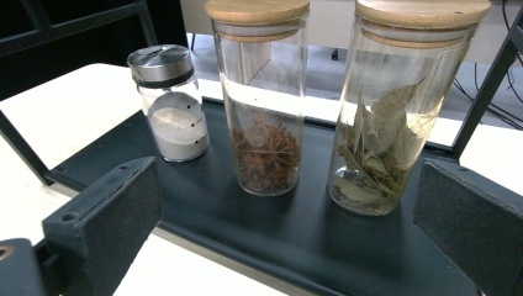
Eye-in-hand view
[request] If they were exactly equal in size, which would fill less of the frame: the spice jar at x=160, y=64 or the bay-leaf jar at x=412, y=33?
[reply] The spice jar.
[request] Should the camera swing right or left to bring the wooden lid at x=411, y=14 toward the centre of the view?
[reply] Right.
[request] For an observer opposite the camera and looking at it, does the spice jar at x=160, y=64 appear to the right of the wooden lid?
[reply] Yes.
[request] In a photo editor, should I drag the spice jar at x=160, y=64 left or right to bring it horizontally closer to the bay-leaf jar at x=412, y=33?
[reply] Right.
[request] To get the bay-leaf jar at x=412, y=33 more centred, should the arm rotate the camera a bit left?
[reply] No.
